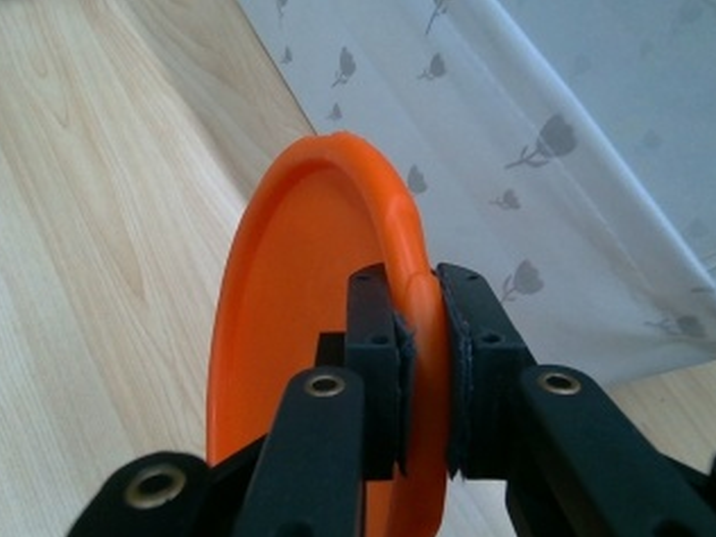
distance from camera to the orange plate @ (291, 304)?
Around 20.4 centimetres.
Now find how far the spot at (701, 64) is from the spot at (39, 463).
Best guess: 54.3 centimetres.
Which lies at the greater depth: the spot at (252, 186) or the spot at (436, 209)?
The spot at (252, 186) is deeper.
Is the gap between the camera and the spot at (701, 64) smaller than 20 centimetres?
No.
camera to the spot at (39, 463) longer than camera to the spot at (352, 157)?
Yes.
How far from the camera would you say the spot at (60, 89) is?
About 37.0 centimetres.
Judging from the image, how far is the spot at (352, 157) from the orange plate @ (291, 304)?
Straight line: 8.4 centimetres.
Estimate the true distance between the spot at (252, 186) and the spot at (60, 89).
Looks like 15.8 centimetres.
